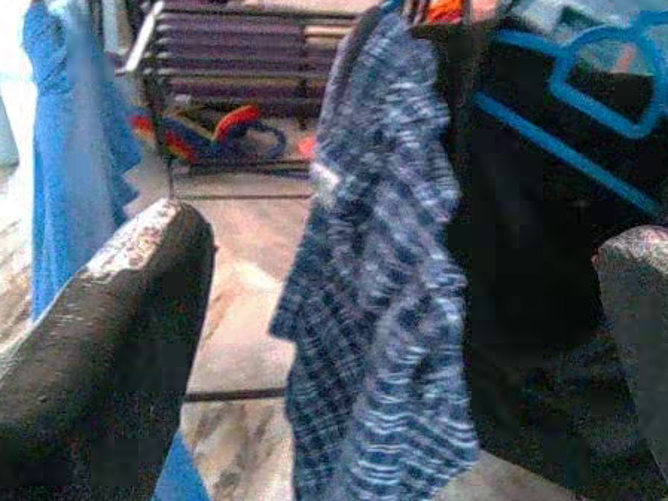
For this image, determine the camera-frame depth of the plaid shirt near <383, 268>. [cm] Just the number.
35.7
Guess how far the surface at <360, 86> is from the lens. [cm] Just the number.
35.7
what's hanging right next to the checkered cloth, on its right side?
a black piece of fabric is hanging right next to it.
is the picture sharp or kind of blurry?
it's pretty blurry and grainy, with a washed-out bright area on the left.
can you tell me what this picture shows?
a gripper's two dark fingers are in front of some hanging clothes, including a blue plaid one, with a metal rack and a marble-looking floor behind them.
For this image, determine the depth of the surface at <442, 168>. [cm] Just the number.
33.5
